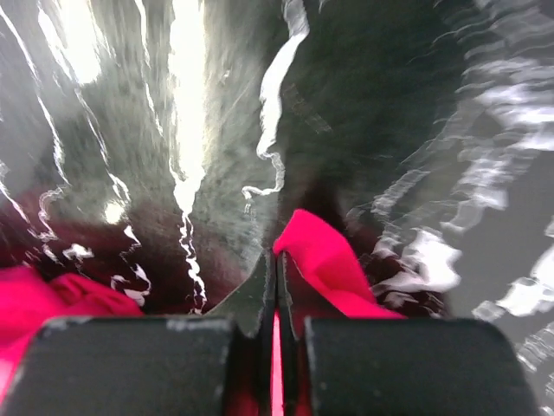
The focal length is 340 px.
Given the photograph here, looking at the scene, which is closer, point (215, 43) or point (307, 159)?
point (215, 43)

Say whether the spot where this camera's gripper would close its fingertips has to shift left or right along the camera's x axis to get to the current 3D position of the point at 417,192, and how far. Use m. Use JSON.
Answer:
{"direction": "right", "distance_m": 0.062}

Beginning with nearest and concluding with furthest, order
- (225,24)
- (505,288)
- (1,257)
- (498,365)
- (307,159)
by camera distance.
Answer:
(498,365), (225,24), (307,159), (505,288), (1,257)

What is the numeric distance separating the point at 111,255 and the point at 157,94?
11.9cm

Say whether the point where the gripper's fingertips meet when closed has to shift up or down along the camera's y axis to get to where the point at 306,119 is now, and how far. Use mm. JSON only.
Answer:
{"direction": "up", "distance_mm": 57}

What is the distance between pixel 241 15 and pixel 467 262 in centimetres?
14.9

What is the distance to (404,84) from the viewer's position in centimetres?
12.3

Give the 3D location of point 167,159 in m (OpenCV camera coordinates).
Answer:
(-0.054, -0.025, 0.162)

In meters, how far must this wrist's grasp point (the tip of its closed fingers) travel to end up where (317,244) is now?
0.020

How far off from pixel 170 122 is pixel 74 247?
0.407ft

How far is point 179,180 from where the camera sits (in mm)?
168

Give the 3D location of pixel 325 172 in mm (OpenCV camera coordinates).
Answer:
(20, -17, 150)

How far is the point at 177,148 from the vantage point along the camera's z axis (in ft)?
0.516

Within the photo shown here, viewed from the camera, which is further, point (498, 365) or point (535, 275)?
point (535, 275)

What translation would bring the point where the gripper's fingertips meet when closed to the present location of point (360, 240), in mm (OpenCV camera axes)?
(42, -5, 20)

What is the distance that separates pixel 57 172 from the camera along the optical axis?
7.09 inches

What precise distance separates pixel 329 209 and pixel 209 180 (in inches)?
2.35

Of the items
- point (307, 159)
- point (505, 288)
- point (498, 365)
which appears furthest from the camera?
point (505, 288)

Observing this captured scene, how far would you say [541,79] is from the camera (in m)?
0.114

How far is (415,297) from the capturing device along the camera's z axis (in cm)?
18.6

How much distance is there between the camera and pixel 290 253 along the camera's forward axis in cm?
14.0

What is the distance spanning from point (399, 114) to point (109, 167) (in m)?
0.140

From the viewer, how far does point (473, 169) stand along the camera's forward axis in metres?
0.137

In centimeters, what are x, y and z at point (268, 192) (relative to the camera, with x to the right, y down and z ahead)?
(-0.6, -0.9, 16.3)

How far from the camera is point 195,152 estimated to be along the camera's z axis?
0.157 metres

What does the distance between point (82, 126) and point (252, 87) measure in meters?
0.087

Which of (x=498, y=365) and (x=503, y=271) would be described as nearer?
(x=498, y=365)
